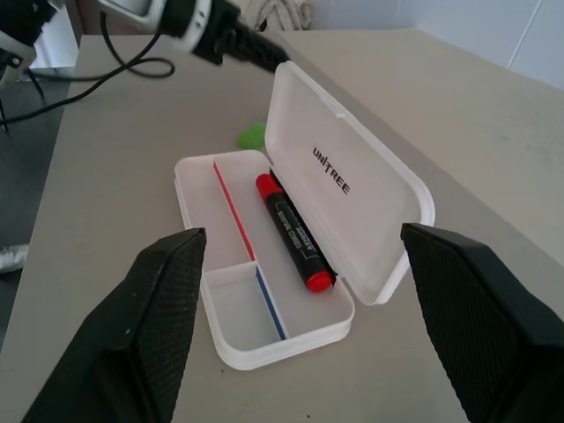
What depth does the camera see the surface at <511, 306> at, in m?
About 0.061 m from the camera.
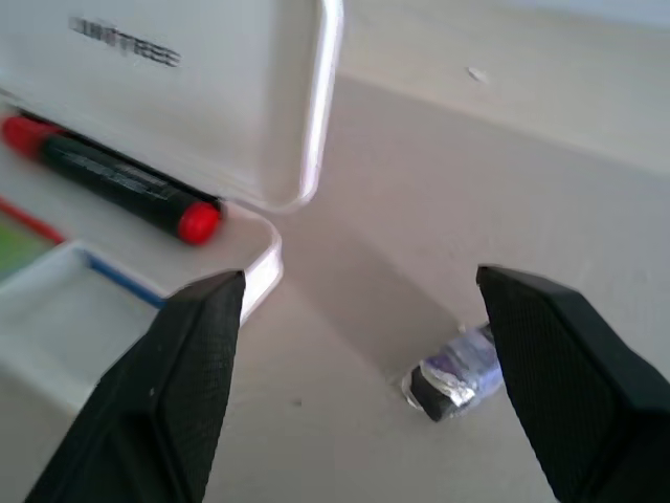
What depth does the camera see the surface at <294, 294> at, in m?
About 0.192 m from the camera.
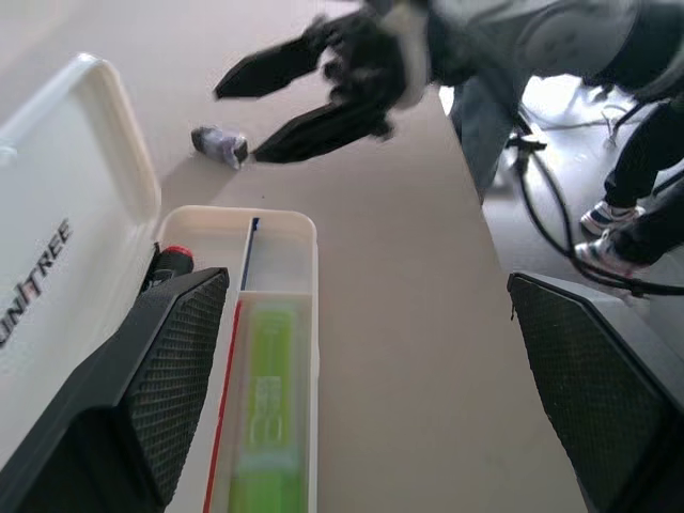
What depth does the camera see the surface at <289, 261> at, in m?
About 0.279 m from the camera.
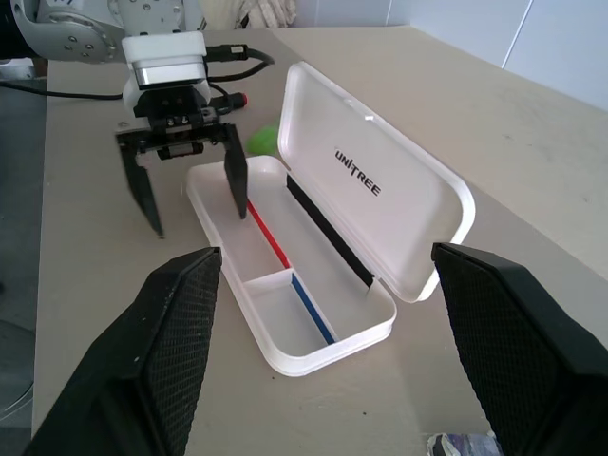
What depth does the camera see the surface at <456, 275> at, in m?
About 0.090 m from the camera.
